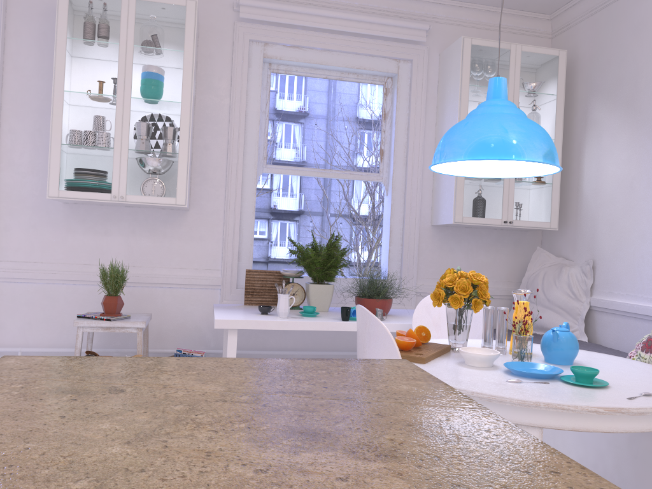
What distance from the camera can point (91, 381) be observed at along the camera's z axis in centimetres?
74

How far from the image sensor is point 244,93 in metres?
4.01

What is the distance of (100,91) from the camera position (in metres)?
3.44

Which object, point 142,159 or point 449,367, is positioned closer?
point 449,367

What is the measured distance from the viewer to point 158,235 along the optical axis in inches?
153

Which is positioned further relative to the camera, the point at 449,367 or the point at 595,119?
the point at 595,119

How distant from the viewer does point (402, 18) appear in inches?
167

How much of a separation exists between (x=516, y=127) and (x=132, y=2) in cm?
251

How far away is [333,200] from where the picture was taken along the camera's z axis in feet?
24.8

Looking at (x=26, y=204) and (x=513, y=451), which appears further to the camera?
(x=26, y=204)

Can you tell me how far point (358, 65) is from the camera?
422 centimetres

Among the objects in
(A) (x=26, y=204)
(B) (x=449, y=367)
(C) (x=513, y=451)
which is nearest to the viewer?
(C) (x=513, y=451)

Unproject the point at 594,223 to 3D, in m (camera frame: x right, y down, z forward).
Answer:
(1.85, -0.14, 3.90)

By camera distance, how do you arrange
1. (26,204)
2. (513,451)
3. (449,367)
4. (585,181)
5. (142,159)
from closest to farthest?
(513,451) < (449,367) < (142,159) < (26,204) < (585,181)

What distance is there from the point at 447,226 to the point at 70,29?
2886 millimetres

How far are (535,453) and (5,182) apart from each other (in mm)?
3943

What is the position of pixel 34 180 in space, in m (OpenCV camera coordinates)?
(-1.93, -0.42, 3.73)

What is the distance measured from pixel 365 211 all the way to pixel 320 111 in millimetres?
3481

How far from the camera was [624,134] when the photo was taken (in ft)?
12.0

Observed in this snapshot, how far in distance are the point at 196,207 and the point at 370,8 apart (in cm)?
195

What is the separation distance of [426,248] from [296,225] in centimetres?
339

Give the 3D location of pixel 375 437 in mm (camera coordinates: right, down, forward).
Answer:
(51, 198, 578)

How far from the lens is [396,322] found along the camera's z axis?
323 centimetres
